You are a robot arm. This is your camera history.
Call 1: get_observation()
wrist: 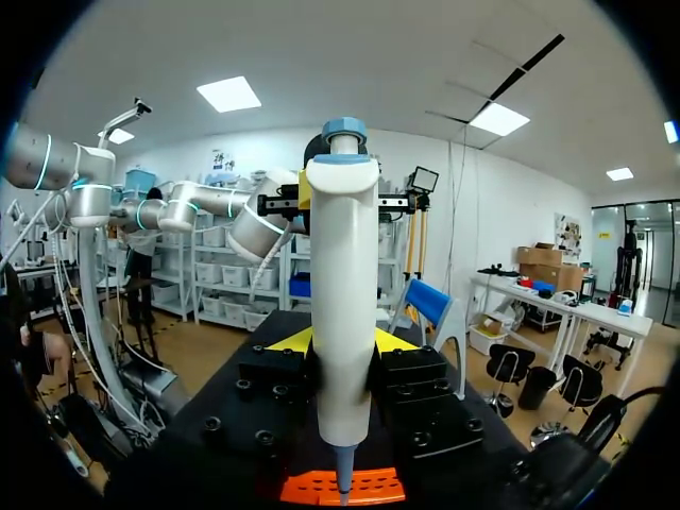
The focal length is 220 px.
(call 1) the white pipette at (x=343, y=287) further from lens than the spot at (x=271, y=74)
No.
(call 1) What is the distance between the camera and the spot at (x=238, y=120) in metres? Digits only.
2.40
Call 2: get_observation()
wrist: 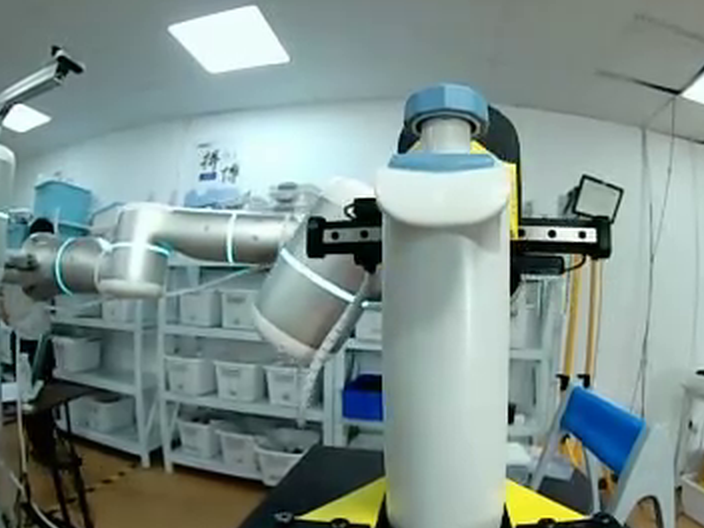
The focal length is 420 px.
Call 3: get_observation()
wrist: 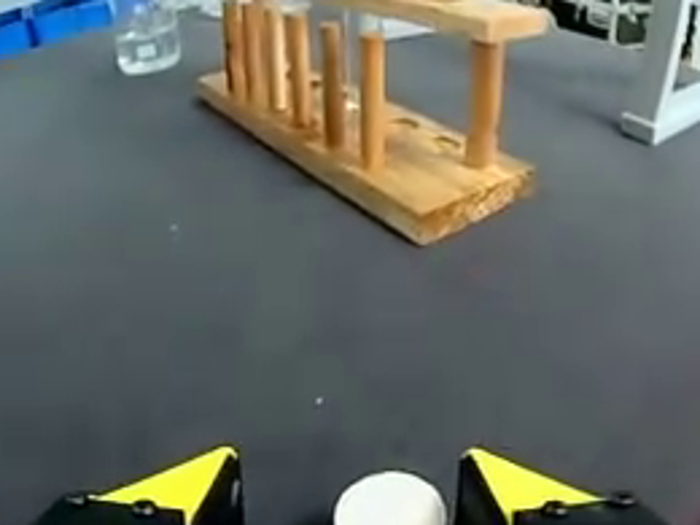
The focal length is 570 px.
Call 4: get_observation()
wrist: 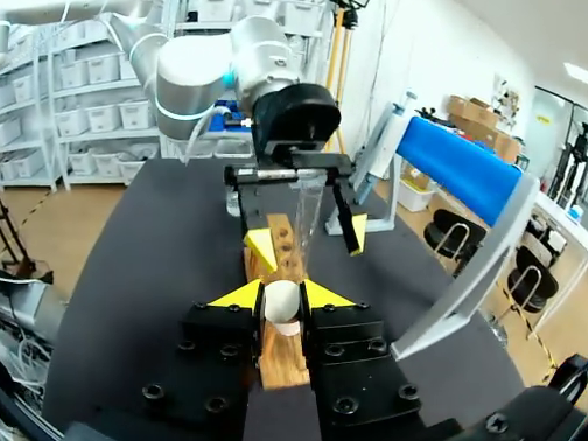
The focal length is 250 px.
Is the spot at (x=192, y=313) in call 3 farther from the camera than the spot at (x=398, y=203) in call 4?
No.
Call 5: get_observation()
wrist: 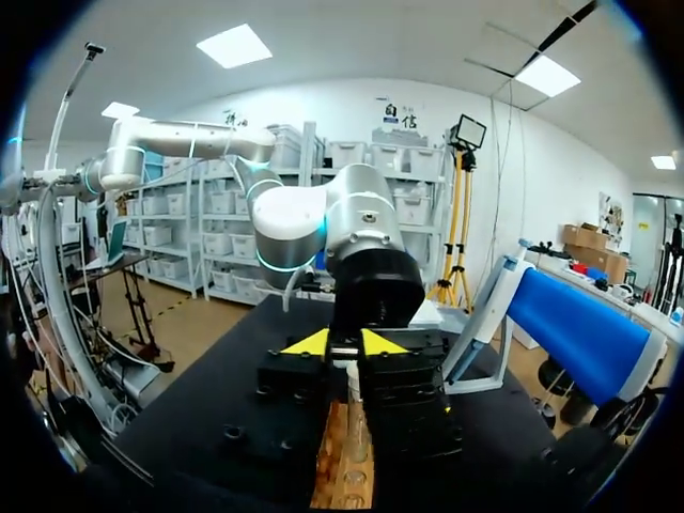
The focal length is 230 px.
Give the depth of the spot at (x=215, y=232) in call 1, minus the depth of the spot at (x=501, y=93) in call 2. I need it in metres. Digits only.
-0.37
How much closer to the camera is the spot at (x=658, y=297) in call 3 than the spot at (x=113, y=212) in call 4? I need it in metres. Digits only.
0.26
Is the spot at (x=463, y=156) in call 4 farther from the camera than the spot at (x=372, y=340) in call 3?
Yes.
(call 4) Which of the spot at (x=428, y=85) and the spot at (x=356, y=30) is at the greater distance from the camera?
spot at (x=428, y=85)
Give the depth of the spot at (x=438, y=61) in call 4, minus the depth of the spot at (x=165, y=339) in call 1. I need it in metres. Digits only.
0.58
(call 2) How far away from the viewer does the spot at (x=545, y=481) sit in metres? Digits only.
0.77
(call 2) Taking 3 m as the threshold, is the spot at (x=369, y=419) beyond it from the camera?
No.
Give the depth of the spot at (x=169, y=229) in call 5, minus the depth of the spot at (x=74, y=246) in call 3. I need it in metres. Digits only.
2.20
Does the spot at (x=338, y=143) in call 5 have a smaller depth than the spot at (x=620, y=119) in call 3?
No.
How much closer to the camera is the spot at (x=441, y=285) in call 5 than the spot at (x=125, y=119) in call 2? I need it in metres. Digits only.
1.59
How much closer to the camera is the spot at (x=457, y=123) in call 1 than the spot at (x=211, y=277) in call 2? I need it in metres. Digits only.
0.74
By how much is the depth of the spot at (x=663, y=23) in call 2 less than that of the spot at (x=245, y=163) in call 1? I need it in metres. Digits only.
1.25
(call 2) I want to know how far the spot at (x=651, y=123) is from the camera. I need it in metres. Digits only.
2.41
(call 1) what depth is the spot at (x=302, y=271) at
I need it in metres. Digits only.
2.72
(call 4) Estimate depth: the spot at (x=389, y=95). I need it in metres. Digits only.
2.41
